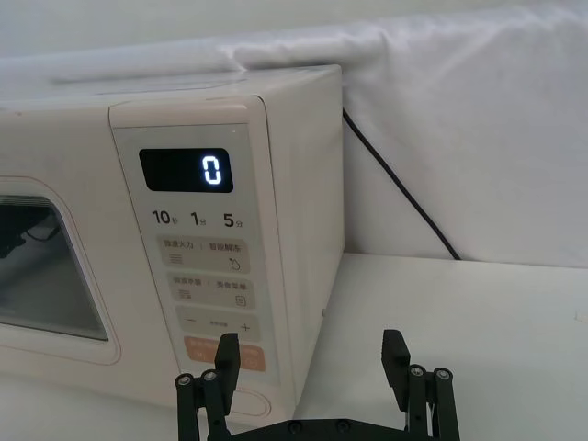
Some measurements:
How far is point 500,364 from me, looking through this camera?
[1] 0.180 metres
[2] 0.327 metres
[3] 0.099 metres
2
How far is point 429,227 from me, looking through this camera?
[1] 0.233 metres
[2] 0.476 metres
2
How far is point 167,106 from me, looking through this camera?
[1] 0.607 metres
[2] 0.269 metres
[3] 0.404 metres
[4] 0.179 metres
4
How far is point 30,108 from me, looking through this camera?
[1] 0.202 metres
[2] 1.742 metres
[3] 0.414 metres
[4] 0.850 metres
1
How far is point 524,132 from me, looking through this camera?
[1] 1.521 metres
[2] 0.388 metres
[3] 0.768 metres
2
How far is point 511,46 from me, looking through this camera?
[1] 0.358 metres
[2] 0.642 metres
1
